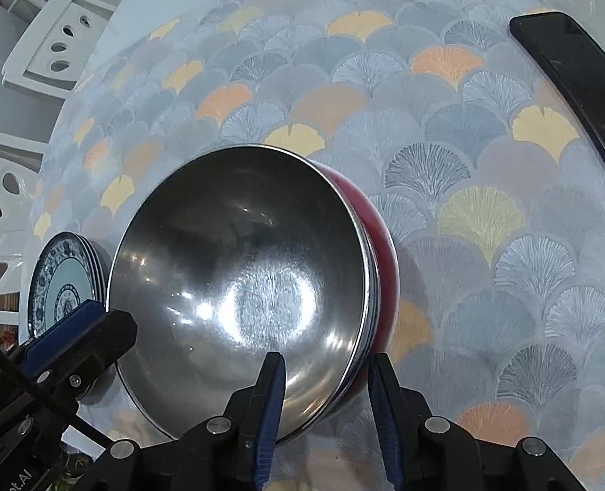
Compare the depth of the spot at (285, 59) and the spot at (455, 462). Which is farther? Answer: spot at (285, 59)
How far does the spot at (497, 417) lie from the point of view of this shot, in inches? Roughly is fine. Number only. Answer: 6
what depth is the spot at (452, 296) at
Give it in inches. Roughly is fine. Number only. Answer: 7
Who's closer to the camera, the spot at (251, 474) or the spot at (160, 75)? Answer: spot at (251, 474)
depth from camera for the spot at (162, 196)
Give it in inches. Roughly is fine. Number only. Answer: 5
